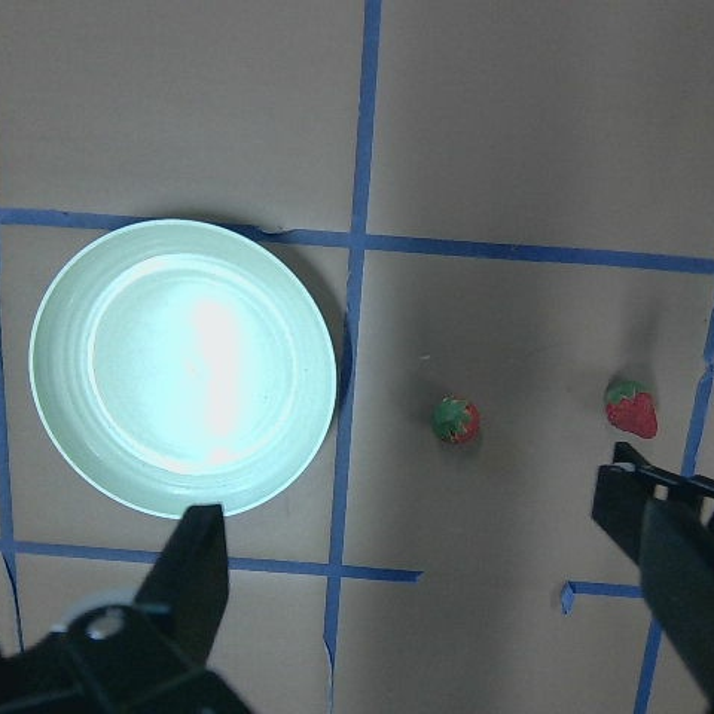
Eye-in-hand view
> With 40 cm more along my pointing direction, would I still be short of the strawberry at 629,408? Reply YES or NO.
NO
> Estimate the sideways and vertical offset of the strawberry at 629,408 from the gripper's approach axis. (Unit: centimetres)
13.8 cm right, 5.3 cm down
